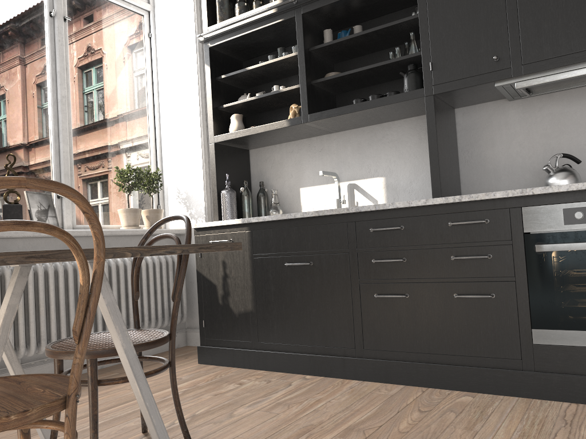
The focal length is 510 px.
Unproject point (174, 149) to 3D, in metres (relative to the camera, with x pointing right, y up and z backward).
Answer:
(-1.00, 0.62, -4.25)

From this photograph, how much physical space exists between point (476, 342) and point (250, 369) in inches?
55.4

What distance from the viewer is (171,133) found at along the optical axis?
427cm

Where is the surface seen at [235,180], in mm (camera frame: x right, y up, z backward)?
(-431, 323, -3806)

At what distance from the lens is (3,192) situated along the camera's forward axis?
326 centimetres

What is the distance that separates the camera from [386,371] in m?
2.68

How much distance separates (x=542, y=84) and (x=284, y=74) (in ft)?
5.86

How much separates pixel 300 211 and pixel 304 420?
1801 millimetres

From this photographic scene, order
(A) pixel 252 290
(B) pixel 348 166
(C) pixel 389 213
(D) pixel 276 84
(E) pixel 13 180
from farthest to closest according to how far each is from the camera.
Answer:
1. (D) pixel 276 84
2. (B) pixel 348 166
3. (A) pixel 252 290
4. (C) pixel 389 213
5. (E) pixel 13 180

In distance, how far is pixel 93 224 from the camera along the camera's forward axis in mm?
1114

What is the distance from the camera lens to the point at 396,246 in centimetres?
266

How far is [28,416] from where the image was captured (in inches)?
41.0

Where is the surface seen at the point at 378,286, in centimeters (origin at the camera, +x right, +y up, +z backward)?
(46, -33, -272)

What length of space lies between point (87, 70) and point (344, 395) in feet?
9.93

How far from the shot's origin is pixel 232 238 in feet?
10.8

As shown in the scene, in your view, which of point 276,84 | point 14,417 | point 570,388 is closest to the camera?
point 14,417

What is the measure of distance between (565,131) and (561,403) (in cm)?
144

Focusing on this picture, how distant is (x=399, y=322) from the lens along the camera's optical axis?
2652mm

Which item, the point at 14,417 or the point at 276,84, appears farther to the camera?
the point at 276,84

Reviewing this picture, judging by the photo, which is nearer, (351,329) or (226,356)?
(351,329)

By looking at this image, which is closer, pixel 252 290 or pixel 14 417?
pixel 14 417

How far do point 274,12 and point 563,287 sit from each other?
7.81 feet

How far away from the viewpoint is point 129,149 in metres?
4.12
